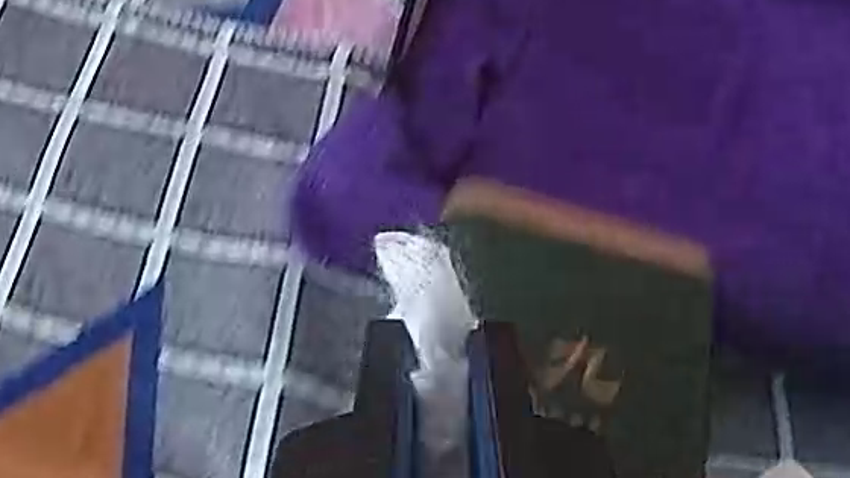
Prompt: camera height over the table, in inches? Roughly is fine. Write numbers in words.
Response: Ten inches

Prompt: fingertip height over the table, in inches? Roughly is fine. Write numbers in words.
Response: Five inches

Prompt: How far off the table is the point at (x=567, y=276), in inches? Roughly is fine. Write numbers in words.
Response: Two inches

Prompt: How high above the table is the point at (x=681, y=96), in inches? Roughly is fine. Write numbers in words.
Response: Zero inches

